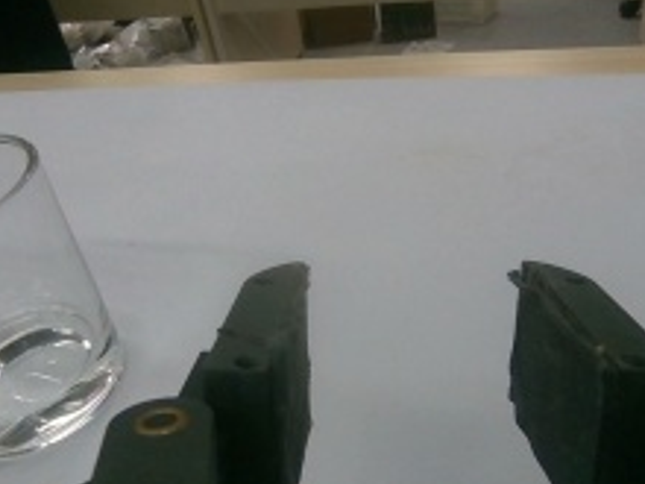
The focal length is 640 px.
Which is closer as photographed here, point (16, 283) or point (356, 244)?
point (16, 283)

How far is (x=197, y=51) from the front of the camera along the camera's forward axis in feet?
7.717

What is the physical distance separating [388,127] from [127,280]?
160 millimetres

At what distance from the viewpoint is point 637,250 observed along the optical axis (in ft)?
0.792

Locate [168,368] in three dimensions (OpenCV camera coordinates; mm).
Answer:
(-56, 46, 234)

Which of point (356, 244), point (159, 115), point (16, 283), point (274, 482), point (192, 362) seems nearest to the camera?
point (274, 482)

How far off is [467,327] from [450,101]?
0.583 feet

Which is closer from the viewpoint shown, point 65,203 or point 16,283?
point 16,283

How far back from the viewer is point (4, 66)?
1.568m

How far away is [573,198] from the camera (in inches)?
10.79

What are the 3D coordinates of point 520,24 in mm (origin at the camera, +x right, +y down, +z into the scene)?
(707, -773, 2271)

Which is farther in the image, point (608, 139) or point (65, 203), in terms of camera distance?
point (65, 203)

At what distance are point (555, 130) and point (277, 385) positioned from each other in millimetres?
283

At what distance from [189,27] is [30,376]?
2466mm

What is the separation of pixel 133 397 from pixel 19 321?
0.169ft

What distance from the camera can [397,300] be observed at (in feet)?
0.794

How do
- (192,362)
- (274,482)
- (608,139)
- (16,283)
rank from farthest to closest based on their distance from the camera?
(608,139) > (192,362) > (16,283) > (274,482)

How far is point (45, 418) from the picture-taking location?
209mm

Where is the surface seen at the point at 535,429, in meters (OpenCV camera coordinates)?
(0.030, 0.027, 0.088)

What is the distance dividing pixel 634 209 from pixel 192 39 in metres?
2.443

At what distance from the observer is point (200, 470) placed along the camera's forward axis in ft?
0.202

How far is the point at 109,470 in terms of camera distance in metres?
0.062

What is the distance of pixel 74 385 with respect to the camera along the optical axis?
213mm
